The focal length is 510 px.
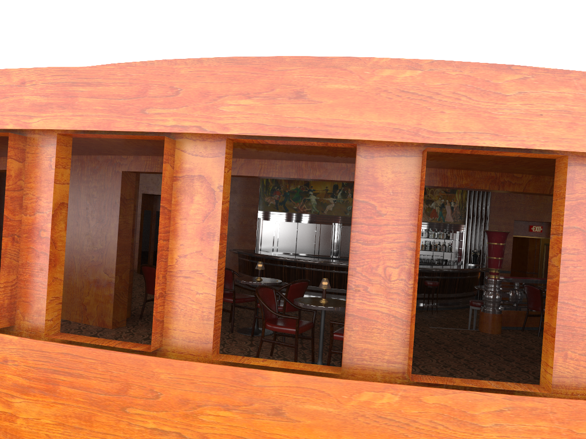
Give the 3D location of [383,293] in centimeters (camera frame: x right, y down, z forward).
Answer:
(59, 43, 328)

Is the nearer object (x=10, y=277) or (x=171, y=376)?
(x=171, y=376)

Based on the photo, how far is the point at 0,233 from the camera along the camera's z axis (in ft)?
42.6

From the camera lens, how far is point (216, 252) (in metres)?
3.45

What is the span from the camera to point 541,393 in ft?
10.6

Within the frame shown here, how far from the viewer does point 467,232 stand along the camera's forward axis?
50.1ft

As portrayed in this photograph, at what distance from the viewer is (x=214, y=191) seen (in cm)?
346

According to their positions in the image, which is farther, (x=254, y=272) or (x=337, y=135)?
(x=254, y=272)

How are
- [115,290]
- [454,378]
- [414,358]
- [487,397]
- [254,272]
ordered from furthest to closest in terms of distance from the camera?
[254,272] → [115,290] → [414,358] → [454,378] → [487,397]

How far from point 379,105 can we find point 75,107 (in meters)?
2.05

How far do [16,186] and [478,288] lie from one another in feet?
26.2

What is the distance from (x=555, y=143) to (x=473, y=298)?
39.5 feet

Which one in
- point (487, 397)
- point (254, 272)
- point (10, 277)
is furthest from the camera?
point (254, 272)

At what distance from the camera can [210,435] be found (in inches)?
127

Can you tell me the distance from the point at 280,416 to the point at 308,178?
320 cm

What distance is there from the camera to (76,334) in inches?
243

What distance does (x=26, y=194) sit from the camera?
3.84m

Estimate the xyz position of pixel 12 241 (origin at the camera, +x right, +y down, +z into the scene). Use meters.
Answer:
(-2.09, 0.11, 3.78)

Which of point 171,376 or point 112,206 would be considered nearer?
point 171,376

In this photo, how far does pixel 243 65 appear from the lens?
611 centimetres

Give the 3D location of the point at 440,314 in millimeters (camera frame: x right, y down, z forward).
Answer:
(3497, 2080, 12042)

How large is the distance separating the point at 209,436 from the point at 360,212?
173 cm

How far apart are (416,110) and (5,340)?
127 inches
